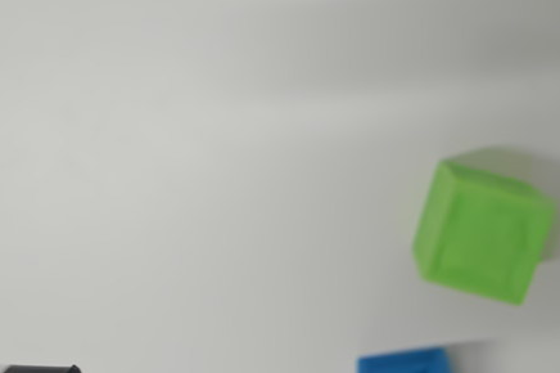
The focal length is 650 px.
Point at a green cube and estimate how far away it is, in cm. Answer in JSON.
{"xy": [484, 225], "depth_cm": 32.9}
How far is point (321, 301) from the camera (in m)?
0.390
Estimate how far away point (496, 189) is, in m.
0.329
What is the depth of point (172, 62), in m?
0.358
